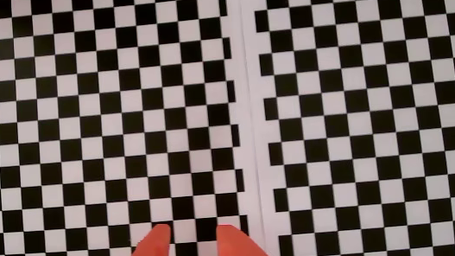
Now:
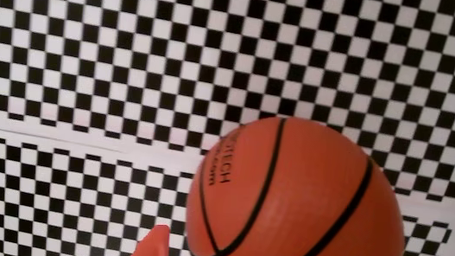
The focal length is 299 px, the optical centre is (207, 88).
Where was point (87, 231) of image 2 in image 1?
out of view
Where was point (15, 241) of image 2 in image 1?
out of view
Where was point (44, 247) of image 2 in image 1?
out of view
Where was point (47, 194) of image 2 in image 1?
out of view
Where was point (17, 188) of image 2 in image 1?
out of view
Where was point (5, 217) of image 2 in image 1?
out of view
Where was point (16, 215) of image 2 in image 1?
out of view
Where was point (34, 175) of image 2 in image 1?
out of view
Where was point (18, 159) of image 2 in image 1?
out of view
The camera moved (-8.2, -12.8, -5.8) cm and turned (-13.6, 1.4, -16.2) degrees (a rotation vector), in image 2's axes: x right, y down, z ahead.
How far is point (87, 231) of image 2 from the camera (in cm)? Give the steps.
Match in image 1: out of view, so can't triangulate
Depth: about 13.4 cm
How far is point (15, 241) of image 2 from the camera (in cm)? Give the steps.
Match in image 1: out of view, so can't triangulate
Depth: about 13.7 cm
